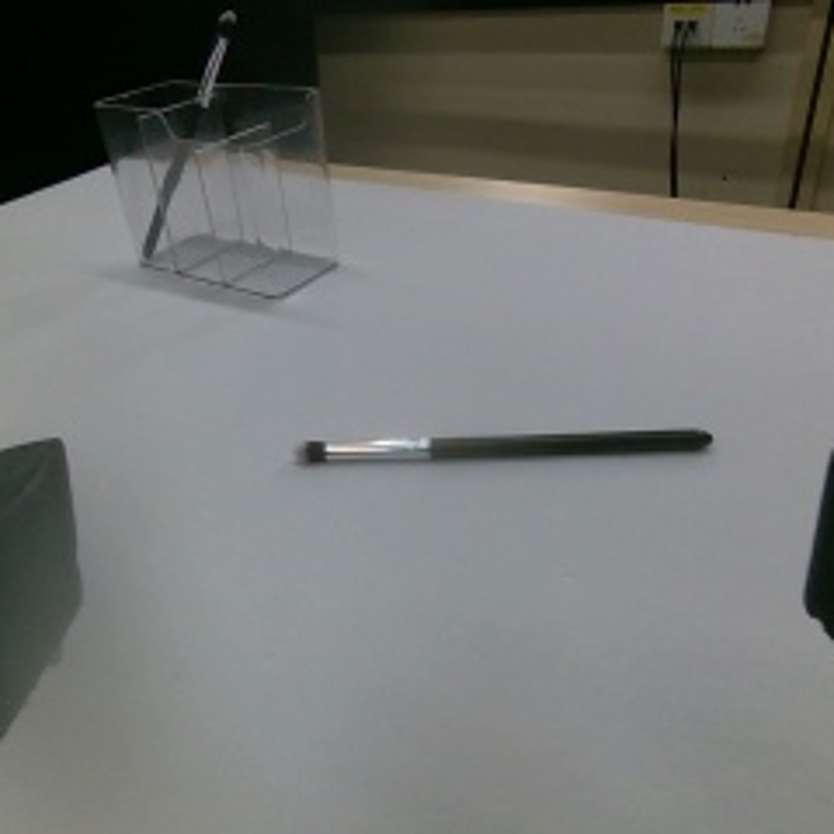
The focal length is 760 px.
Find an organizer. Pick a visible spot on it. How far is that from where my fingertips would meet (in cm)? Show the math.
Where the fingertips would meet: at (430, 460), depth: about 11.2 cm
Organizer: at (220, 165), depth: about 38.7 cm
Forward = object depth - fingertip depth = 38.7 - 11.2 = 27.5 cm
Right of the fingertips: about -8.6 cm
Down from the fingertips: about -13.5 cm
Distance = sqrt(forward^2 + right^2 + down^2) = sqrt(27.5^2 + (-8.6)^2 + (-13.5)^2) = 31.8 cm
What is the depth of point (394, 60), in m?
1.65
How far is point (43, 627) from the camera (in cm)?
8.0
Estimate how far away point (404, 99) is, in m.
1.68
